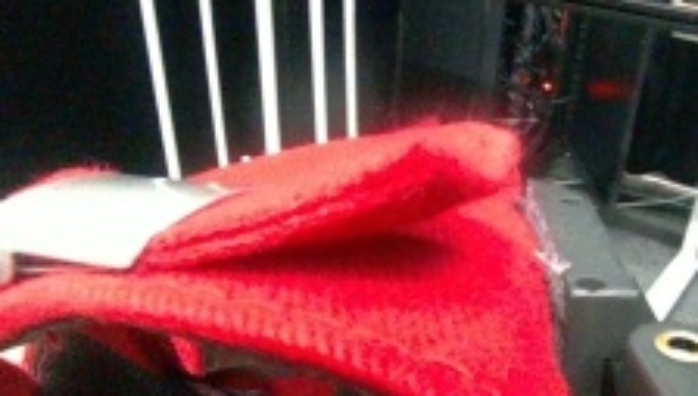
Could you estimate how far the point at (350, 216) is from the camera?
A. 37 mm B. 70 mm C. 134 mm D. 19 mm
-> B. 70 mm
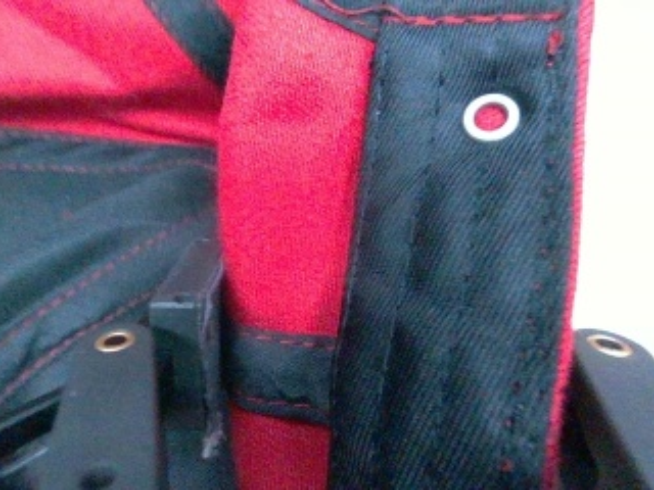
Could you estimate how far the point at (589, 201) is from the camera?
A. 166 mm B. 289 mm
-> A. 166 mm
